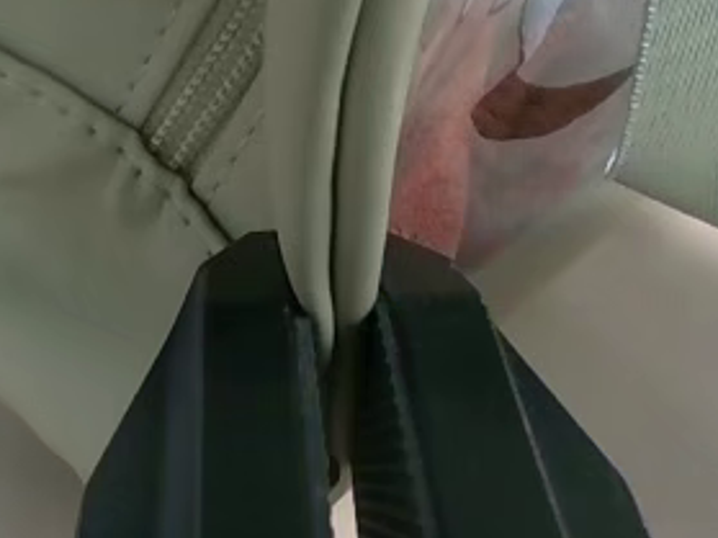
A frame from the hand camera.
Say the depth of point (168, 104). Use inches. 4.2 inches.
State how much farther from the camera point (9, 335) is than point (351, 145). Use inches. 2.4 inches.
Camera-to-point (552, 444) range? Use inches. 2.8 inches.
